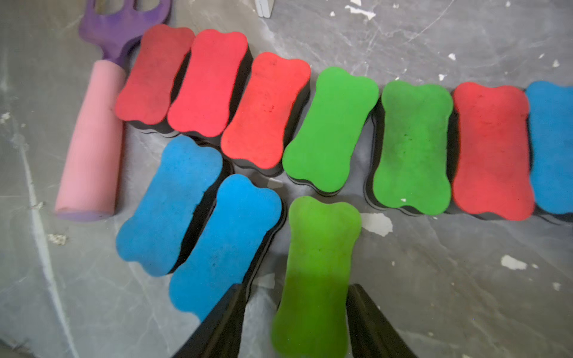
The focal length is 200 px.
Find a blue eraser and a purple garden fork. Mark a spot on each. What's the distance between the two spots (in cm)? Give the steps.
Blue eraser: pixel (243, 223), depth ≈ 10.8 cm
Purple garden fork: pixel (88, 184), depth ≈ 11.9 cm
Difference across the image ≈ 9.7 cm
Depth difference = 11.9 - 10.8 = 1.1 cm
Distance = √(difference across the image² + depth difference²) = √(9.7² + 1.1²) = 9.8 cm
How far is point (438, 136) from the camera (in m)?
0.109
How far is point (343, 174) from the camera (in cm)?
10.9
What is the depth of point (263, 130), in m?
0.117
